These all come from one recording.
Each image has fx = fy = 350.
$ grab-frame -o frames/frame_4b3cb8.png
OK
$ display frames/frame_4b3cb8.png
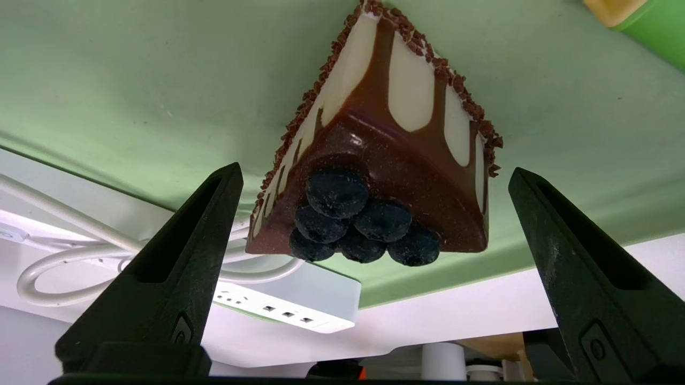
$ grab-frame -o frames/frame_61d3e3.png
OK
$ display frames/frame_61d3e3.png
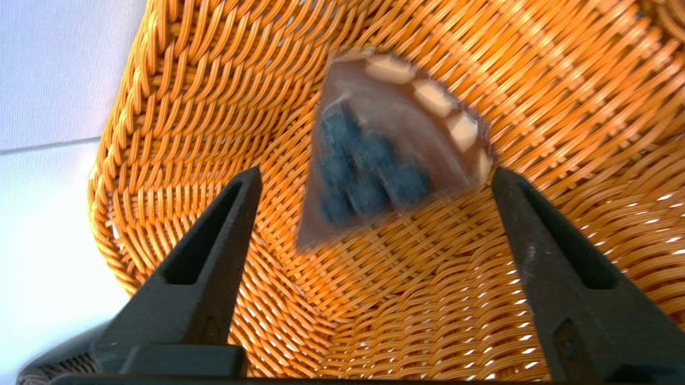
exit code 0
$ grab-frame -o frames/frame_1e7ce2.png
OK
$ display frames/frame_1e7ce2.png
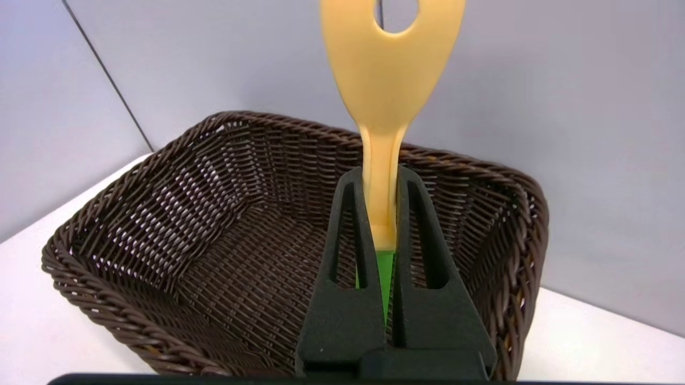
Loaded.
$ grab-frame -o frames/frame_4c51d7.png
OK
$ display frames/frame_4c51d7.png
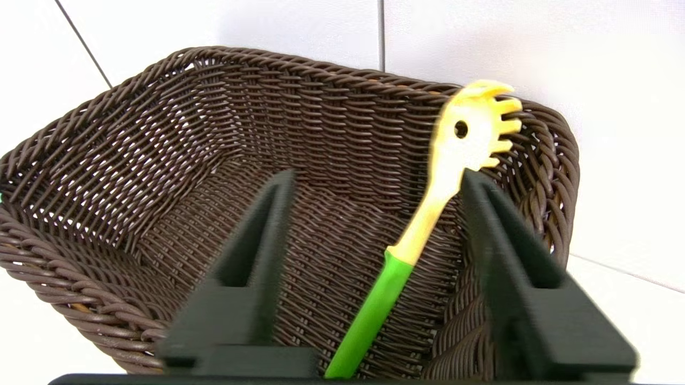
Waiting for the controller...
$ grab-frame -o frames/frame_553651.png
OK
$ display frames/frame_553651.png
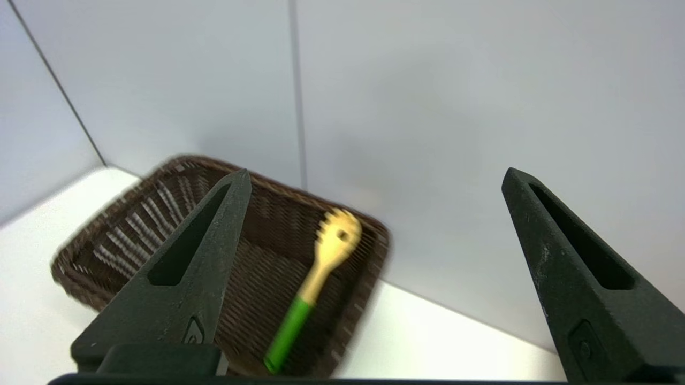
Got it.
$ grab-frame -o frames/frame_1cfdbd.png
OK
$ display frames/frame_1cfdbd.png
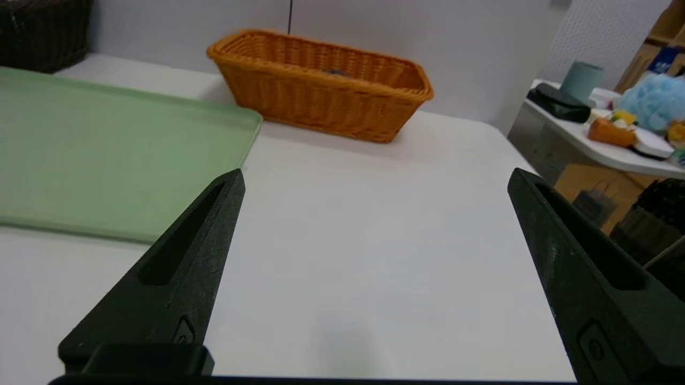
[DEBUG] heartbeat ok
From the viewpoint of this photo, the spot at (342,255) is 0.29 metres away.
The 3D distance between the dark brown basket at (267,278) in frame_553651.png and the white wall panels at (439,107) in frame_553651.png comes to 0.29 metres.
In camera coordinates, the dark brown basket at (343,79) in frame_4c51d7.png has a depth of 0.23 metres.
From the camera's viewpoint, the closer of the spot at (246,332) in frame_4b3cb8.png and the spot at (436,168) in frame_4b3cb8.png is the spot at (436,168) in frame_4b3cb8.png.
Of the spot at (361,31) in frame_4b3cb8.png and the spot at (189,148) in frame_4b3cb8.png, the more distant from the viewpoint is the spot at (189,148) in frame_4b3cb8.png.
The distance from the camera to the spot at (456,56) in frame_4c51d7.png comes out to 0.20 metres.
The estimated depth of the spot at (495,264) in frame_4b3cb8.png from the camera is 0.19 metres.
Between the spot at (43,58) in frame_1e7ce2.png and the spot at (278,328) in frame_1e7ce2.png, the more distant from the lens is the spot at (43,58) in frame_1e7ce2.png.
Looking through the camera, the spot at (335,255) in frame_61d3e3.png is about 0.22 metres away.
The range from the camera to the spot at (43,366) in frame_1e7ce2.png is 0.28 metres.
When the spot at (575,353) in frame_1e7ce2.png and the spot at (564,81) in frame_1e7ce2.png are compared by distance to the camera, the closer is the spot at (564,81) in frame_1e7ce2.png.
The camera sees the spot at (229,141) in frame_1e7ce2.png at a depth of 0.34 metres.
